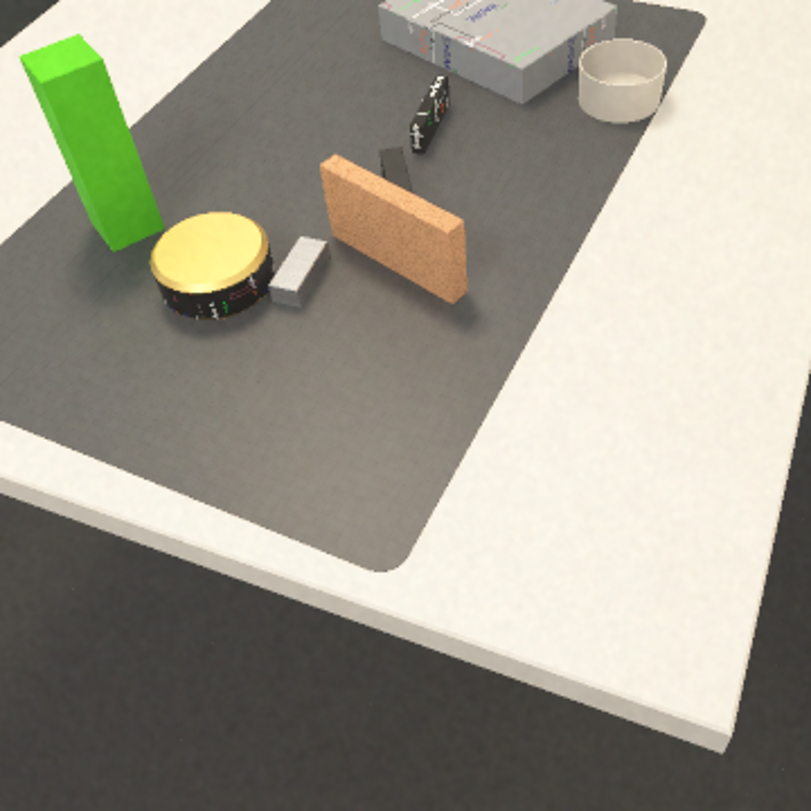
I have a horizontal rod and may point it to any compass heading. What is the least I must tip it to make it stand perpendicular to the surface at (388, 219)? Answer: 0°
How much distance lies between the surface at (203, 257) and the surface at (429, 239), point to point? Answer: 16.2 centimetres
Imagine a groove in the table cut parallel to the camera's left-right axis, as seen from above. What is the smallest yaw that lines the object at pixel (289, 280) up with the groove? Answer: 69°
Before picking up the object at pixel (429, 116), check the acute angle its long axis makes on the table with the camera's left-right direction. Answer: 72°
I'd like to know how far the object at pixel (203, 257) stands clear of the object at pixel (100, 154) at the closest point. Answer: 4.2 centimetres
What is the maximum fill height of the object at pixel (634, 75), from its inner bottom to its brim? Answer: 3.0 centimetres
